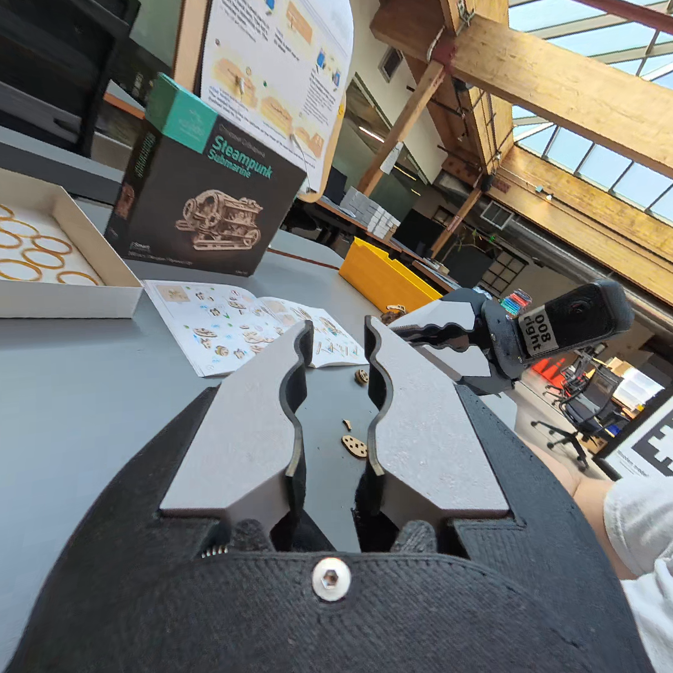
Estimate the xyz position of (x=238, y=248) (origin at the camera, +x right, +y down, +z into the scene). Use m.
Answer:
(-0.133, -0.118, 0.453)

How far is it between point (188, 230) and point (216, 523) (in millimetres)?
386

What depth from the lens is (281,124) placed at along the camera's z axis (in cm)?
56.8

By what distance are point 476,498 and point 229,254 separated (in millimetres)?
447

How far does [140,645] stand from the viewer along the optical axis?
4.2 centimetres

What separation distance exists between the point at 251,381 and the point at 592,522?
0.444 metres

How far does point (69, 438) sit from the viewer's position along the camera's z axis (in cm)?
17.8

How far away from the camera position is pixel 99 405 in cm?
20.3

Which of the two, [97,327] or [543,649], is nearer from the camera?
[543,649]

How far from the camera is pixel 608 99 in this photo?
3.629 metres

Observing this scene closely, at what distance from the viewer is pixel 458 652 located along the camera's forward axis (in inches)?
1.61

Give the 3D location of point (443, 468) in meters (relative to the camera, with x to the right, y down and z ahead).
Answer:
(0.023, 0.029, 0.070)

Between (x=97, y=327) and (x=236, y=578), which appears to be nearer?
(x=236, y=578)

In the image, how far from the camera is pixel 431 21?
4432 millimetres

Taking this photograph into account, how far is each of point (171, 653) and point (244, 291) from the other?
410 millimetres

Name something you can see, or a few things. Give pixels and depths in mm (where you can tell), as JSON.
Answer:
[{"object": "dark kit box", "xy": [203, 213], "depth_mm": 380}, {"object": "open instruction booklet", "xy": [225, 328], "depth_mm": 342}, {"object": "small wooden gear", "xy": [360, 376]}]

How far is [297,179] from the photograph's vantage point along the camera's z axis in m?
0.442

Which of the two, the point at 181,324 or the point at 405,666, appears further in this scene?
the point at 181,324
